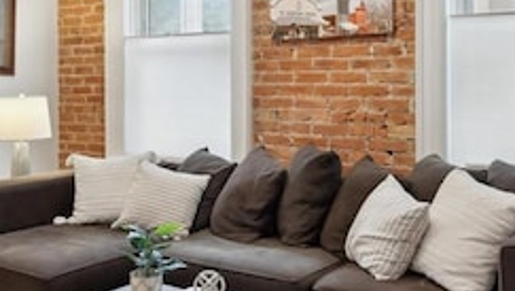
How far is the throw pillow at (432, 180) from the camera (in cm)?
313.5
